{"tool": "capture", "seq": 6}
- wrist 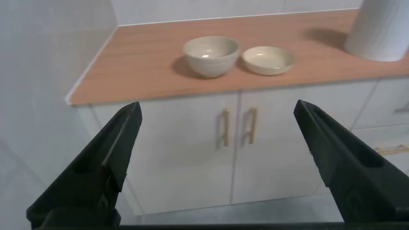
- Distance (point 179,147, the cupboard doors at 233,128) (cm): 16.1
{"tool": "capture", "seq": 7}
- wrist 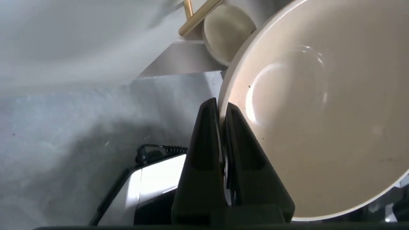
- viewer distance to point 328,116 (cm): 18.7
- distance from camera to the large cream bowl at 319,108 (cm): 18.7
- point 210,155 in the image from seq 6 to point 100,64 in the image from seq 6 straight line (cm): 41.2
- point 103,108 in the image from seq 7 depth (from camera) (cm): 71.4
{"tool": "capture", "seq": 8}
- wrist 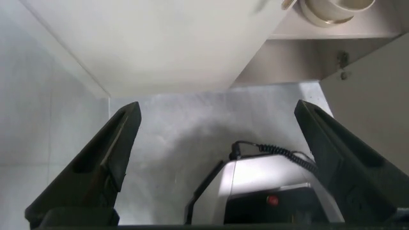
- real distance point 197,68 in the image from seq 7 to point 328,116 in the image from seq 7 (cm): 61.9
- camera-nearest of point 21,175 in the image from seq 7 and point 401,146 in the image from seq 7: point 401,146 in the image from seq 7
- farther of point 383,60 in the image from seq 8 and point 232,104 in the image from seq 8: point 232,104 in the image from seq 8
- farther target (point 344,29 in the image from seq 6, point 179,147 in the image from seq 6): point 344,29 in the image from seq 6
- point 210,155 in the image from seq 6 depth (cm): 63.3
